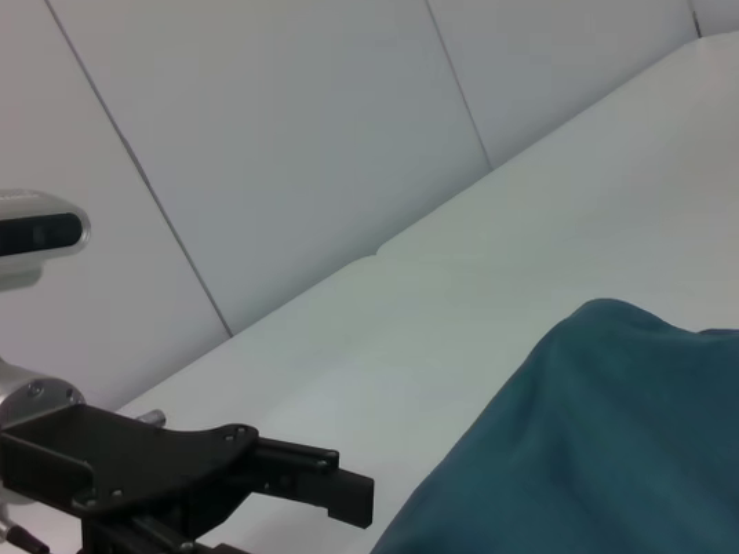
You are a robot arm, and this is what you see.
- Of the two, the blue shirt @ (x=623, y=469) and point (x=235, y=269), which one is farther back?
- point (x=235, y=269)
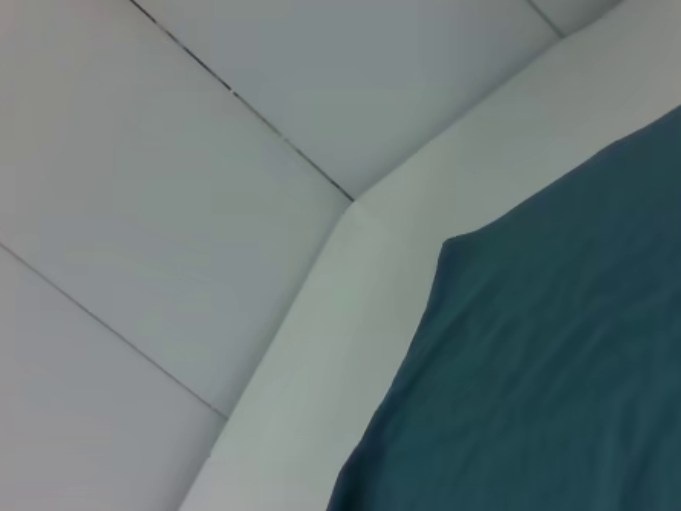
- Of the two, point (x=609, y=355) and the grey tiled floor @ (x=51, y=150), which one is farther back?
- the grey tiled floor @ (x=51, y=150)
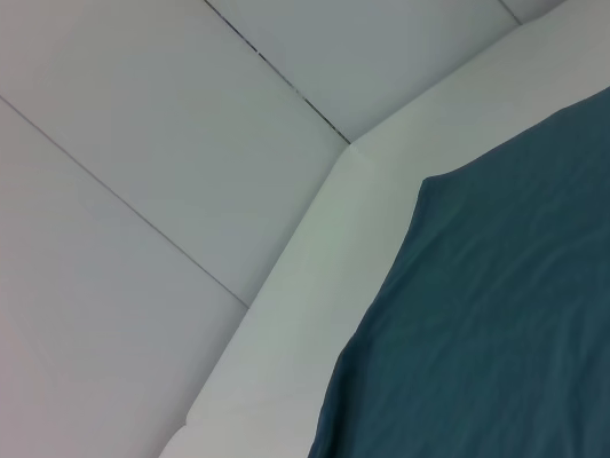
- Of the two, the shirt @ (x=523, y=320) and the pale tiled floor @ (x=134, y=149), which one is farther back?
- the pale tiled floor
